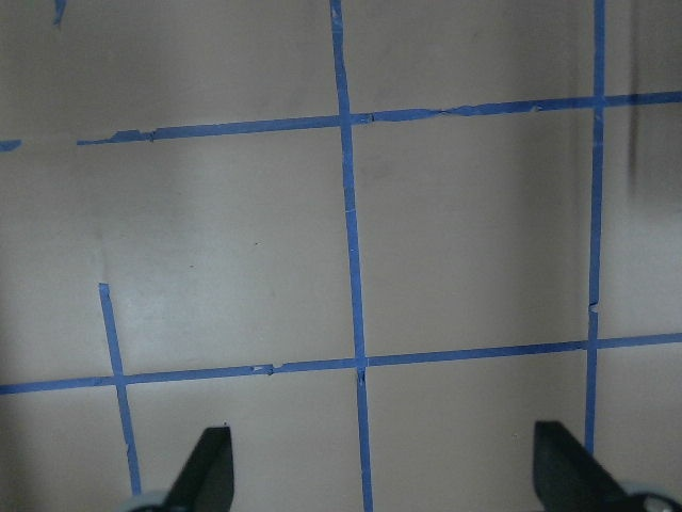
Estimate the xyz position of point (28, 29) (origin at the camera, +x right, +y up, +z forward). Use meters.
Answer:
(-0.279, 0.203, 0.438)

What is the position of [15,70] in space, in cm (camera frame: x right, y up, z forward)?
(-29.5, 16.8, 44.4)

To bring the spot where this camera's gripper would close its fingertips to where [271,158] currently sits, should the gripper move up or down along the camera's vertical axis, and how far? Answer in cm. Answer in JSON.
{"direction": "up", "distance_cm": 15.0}

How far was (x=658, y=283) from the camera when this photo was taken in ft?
1.637

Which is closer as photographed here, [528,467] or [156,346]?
[156,346]

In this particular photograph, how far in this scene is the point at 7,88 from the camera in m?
0.447

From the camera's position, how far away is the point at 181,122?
455 millimetres

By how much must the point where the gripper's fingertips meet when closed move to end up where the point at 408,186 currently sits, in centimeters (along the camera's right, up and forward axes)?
(5.1, 12.6, 31.2)

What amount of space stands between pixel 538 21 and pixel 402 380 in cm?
36.4

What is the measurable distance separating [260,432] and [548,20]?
486 mm

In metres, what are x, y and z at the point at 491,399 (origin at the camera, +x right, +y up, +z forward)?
(0.157, -0.149, 0.520)

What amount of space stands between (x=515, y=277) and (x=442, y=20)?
0.251 m

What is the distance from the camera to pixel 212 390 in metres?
0.508

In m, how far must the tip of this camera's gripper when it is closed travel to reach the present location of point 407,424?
0.386

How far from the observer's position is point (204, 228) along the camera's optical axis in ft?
1.556

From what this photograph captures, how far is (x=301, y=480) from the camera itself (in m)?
0.533

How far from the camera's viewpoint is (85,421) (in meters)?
0.511

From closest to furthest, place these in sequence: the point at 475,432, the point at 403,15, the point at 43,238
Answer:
the point at 403,15 → the point at 43,238 → the point at 475,432

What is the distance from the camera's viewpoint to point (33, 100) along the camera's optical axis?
1.474 feet

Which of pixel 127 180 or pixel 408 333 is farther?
pixel 408 333

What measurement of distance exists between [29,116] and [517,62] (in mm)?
449

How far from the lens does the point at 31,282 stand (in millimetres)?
480

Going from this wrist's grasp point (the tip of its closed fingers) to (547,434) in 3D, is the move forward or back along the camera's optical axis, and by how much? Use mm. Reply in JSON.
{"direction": "back", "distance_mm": 24}

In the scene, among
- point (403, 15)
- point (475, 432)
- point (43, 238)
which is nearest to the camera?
point (403, 15)

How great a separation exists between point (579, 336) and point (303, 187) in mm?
319

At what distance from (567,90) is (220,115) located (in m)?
0.322
